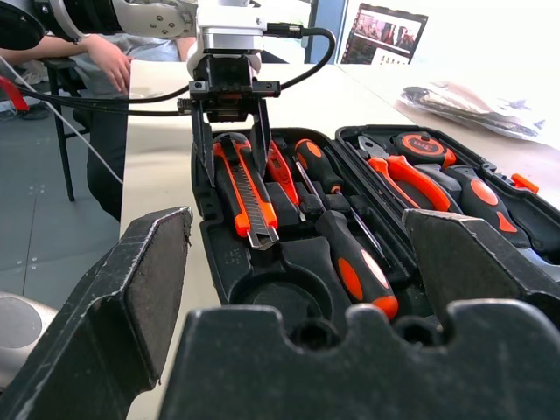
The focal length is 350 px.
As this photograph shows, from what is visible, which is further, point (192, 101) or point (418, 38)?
point (418, 38)

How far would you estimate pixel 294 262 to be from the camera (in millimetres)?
214

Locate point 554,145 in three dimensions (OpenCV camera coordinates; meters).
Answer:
(0.388, -0.088, 0.472)

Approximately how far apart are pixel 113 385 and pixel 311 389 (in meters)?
0.04

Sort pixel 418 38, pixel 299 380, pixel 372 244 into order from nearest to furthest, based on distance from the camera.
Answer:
pixel 299 380 → pixel 372 244 → pixel 418 38

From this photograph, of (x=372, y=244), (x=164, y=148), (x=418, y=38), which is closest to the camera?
(x=372, y=244)

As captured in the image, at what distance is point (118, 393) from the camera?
62 mm

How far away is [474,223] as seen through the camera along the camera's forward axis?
7.5cm

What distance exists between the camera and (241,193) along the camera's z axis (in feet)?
0.85

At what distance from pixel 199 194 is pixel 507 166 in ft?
1.25

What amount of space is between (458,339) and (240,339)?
33 millimetres

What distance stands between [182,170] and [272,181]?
9.2 cm

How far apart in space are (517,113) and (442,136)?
0.576ft

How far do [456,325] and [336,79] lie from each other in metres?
0.67

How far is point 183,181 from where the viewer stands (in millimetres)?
315

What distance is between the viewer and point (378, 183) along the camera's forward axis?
291mm

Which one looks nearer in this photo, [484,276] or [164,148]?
[484,276]

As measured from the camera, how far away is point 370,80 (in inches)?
25.92

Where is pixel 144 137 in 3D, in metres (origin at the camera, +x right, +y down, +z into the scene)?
(-0.143, -0.079, 0.381)

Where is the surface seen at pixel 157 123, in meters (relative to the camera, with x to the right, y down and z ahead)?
(-0.140, -0.103, 0.414)

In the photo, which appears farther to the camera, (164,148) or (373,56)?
(373,56)

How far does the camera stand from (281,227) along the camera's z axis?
0.818 feet

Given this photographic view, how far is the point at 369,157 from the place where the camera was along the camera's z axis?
347 millimetres
